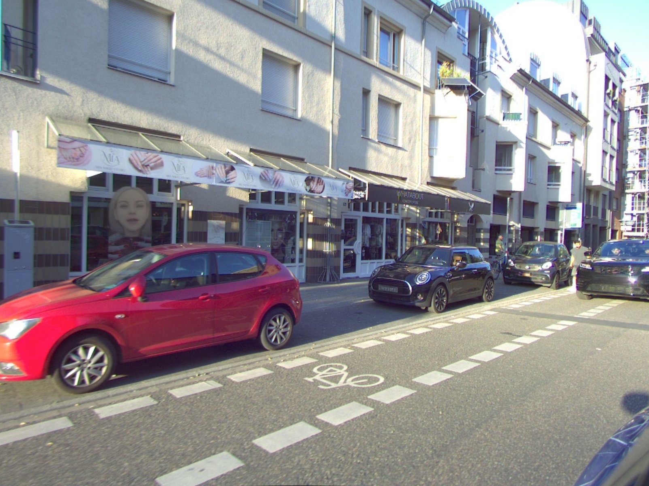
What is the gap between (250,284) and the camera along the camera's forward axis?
5.31 metres

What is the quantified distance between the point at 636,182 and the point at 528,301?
134ft

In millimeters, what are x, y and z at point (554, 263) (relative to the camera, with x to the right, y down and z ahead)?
(7638, 644, 13928)

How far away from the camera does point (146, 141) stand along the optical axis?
862 centimetres

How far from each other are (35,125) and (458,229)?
1672 cm

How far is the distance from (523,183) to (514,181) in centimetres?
45

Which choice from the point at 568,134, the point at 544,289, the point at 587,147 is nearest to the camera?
the point at 544,289

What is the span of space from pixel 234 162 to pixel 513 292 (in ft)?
28.5

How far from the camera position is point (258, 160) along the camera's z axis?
1127 cm

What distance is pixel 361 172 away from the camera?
1375 centimetres

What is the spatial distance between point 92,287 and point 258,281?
200 centimetres

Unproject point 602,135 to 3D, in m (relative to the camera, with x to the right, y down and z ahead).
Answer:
(21.43, -8.04, 32.48)

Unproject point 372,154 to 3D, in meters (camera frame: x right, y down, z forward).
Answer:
(1.68, -3.03, 14.38)

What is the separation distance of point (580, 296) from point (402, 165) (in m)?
7.17

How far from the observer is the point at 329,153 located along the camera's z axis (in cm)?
1286

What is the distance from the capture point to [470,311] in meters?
9.12

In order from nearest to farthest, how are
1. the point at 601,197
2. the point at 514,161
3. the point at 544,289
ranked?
1. the point at 544,289
2. the point at 514,161
3. the point at 601,197

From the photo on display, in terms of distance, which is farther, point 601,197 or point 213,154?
point 601,197

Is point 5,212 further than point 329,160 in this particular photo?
No

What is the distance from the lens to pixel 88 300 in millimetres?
4009

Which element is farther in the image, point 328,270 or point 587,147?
point 587,147

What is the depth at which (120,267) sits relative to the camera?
495 cm

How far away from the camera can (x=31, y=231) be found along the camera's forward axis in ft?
22.5
